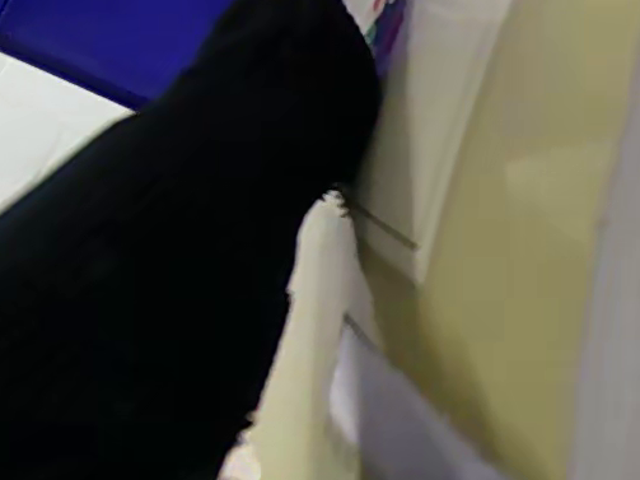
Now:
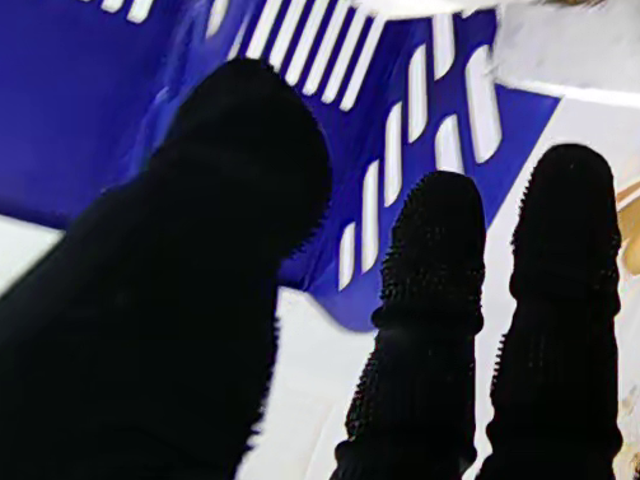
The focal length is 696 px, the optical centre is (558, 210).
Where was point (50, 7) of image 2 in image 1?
out of view
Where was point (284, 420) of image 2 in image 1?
hidden
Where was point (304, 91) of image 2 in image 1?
out of view
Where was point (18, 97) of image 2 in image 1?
out of view
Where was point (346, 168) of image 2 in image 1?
hidden
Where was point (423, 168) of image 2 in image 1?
out of view
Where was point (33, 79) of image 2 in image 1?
out of view
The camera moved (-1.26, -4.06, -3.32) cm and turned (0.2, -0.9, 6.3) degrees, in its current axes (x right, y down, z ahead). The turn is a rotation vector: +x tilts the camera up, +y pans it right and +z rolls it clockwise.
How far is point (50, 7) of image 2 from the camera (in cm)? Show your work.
In image 1: out of view, so can't triangulate
Depth ≈ 22.0 cm
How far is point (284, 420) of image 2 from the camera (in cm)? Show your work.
In image 1: hidden, so can't triangulate
Depth ≈ 50.7 cm
